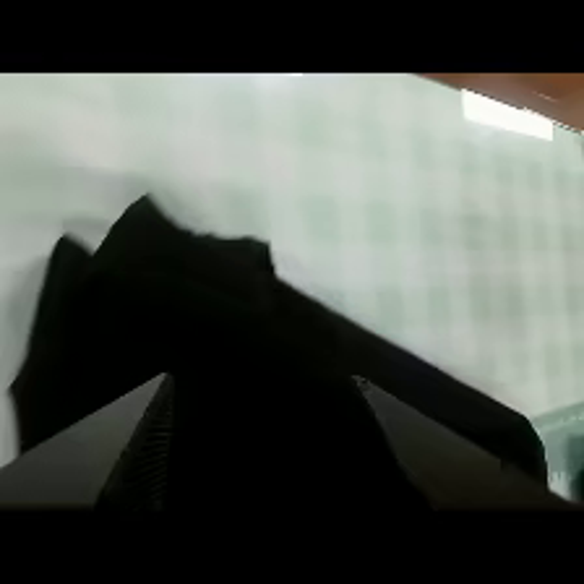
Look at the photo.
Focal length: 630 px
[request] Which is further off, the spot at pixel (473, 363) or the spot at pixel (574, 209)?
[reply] The spot at pixel (574, 209) is farther.
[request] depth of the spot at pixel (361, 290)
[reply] 20.7 in, roughly.
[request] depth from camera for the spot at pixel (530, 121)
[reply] About 29.9 in.
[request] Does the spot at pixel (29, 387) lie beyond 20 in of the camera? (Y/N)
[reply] N
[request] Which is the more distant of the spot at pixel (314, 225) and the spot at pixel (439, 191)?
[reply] The spot at pixel (439, 191), by depth.
